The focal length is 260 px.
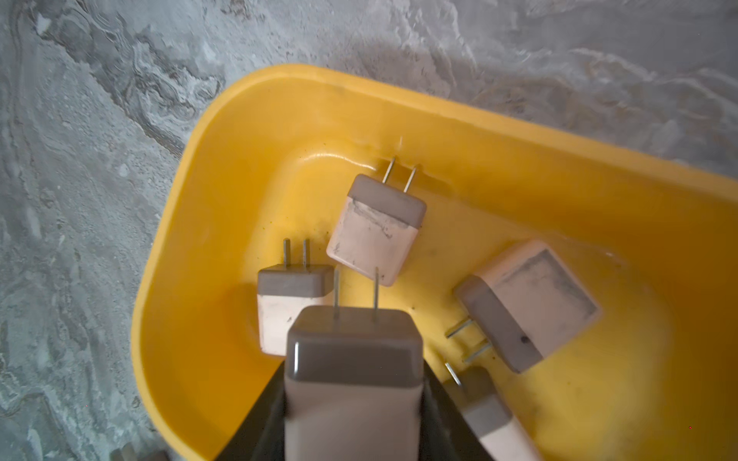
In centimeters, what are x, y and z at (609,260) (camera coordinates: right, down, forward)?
(12.9, 1.5, 13.2)

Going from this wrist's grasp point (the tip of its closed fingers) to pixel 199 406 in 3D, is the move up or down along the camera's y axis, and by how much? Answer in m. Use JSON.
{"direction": "down", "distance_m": 0.032}

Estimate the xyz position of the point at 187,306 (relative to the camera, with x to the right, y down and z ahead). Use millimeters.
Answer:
(-93, 39, 140)

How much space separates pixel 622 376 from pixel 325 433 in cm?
15.1

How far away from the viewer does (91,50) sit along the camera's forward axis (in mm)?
231

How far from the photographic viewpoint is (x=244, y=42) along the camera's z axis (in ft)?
0.64

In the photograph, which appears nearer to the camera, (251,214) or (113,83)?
(251,214)

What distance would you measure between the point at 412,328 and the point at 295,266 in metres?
0.10

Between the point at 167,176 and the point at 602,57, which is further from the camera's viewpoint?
the point at 167,176

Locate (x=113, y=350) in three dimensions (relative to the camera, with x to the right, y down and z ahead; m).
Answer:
(-0.200, 0.093, 0.211)

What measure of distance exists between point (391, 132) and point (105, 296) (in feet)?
0.86

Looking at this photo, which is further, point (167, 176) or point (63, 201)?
point (63, 201)

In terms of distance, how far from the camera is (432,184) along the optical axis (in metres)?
0.15

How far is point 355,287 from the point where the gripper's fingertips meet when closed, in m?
0.07

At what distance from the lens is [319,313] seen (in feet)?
0.28

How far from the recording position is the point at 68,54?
238mm

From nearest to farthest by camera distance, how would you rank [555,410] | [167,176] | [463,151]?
[463,151] → [555,410] → [167,176]

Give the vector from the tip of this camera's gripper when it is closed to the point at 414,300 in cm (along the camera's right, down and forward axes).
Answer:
(3.2, -1.1, 5.7)

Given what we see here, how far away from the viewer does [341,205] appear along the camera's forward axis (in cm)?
16.6

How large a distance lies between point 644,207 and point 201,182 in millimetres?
188

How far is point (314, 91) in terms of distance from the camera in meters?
0.12

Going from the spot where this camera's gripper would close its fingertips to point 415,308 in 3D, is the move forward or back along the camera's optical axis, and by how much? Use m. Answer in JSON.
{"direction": "forward", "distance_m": 0.056}

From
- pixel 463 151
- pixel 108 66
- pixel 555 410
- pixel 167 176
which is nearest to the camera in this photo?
pixel 463 151

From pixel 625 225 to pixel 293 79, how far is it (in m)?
0.16

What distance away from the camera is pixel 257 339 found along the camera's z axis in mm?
168

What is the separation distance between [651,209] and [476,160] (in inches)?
2.50

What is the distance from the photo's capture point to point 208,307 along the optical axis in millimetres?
153
